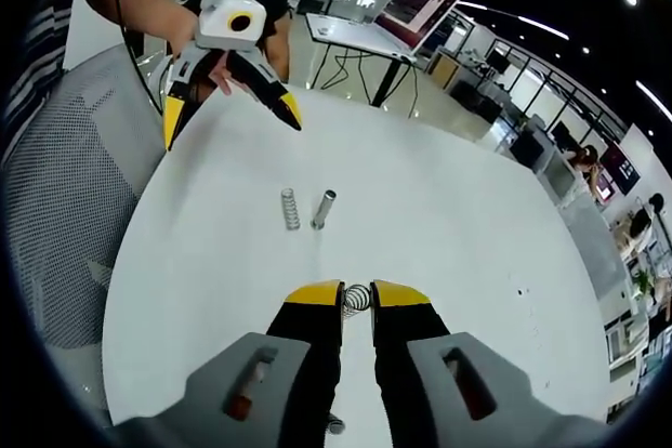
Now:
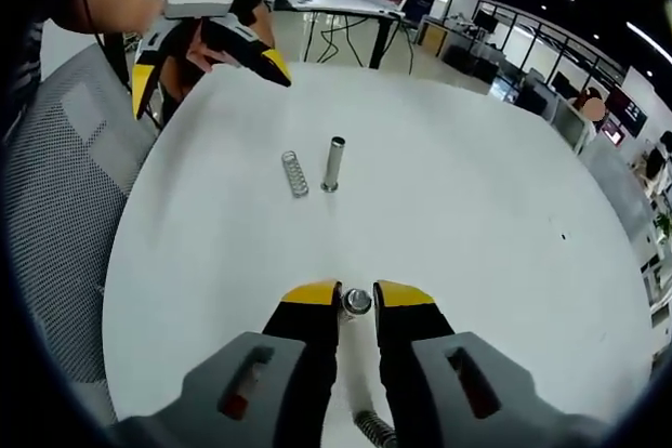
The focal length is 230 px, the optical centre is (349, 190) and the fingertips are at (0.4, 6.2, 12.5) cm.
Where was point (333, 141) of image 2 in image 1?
[326, 193]
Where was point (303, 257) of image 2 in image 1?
[289, 280]
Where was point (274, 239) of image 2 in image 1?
[267, 263]
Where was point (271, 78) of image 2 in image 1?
[284, 119]
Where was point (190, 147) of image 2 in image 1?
[202, 160]
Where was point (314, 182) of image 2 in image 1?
[305, 219]
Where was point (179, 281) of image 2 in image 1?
[182, 286]
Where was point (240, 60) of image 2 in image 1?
[259, 96]
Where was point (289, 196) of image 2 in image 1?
[283, 227]
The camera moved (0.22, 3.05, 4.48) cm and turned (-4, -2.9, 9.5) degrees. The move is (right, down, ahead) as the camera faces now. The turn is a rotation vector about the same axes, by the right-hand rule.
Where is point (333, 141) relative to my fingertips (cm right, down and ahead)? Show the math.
In image 1: (326, 193)
Lens distortion: small
Corrected for the turn = (326, 193) rotated by (4, 2.9, -9.5) degrees = (337, 180)
Disparity in y = 180 − 141 = 39 px
Pixels from centre = 180 − 190 = -10 px
Depth = (focal length × move down − pixels from centre × move ahead) / disparity = (230 × 3.05 − (-10) × 4.48) / 39 = (701.5 − (-44.8)) / 39 = 746.3 / 39 = 19.1 cm
Right of the camera = (x − centre x) × depth / focal length = (333 − 349) × 19.1 / 230 = -1.3 cm
Down from the camera = (y − centre y) × depth / focal length = (141 − 190) × 19.1 / 230 = -4.1 cm
Offset = (right, down, depth) − fingertips = (-1.3, -4.1, 19.1) − (0.4, 6.2, 12.5) = (-1.7, -10.3, 6.6) cm
If I closed now, would that point be between the fingertips? no
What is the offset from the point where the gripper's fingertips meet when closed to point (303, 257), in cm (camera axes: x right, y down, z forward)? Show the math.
In image 1: (289, 280)
Lens distortion: too large to triangulate
Estimated depth ≈ 17.6 cm
Right of the camera ≈ -3.7 cm
Down from the camera ≈ 5.4 cm
Offset = (right, down, depth) − fingertips = (-3.7, 5.4, 17.6) − (0.4, 6.2, 12.5) = (-4.1, -0.8, 5.1) cm
If I closed now, would that point be between the fingertips? no
